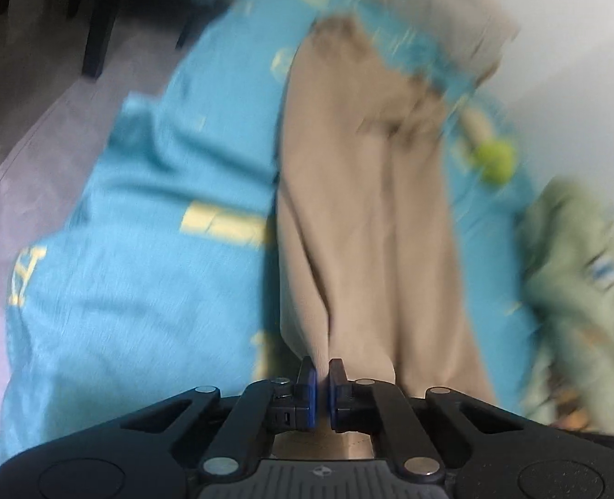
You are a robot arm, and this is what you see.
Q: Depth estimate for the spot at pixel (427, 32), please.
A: 900 millimetres
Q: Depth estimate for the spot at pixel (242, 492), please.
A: 49 millimetres
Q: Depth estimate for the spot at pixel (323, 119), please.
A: 335 millimetres
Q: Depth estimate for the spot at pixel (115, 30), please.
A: 796 millimetres
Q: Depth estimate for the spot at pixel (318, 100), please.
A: 350 millimetres
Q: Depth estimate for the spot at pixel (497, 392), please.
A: 346 millimetres
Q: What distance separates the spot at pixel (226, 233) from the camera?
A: 242 millimetres
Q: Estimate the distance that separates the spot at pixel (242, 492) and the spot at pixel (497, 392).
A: 406 millimetres
